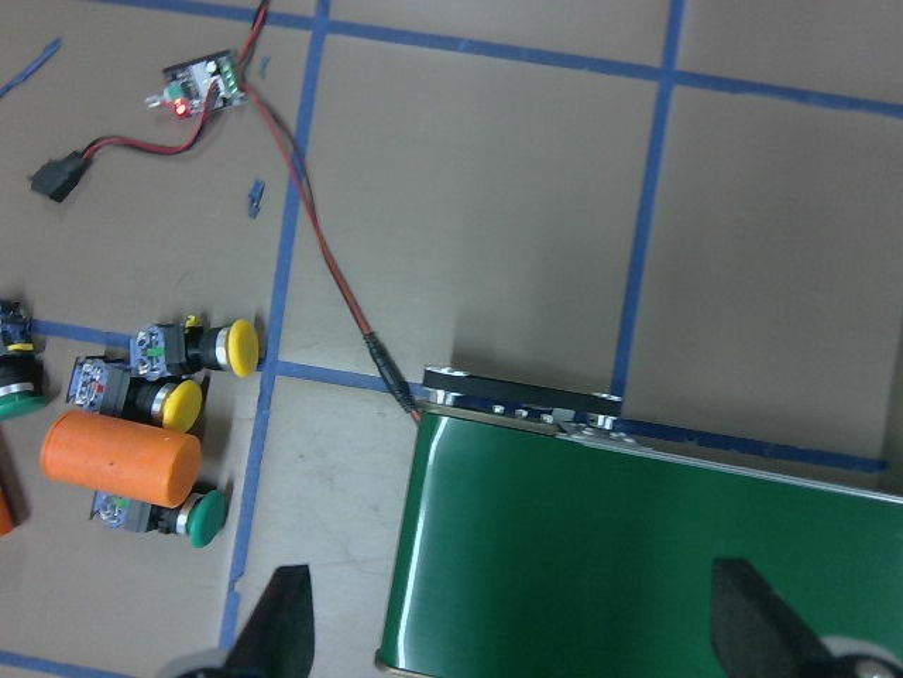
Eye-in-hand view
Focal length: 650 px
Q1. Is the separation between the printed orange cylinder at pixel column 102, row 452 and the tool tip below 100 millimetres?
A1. No

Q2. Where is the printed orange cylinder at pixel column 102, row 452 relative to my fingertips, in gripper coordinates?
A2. Left: 227 millimetres, then down: 36 millimetres, then forward: 229 millimetres

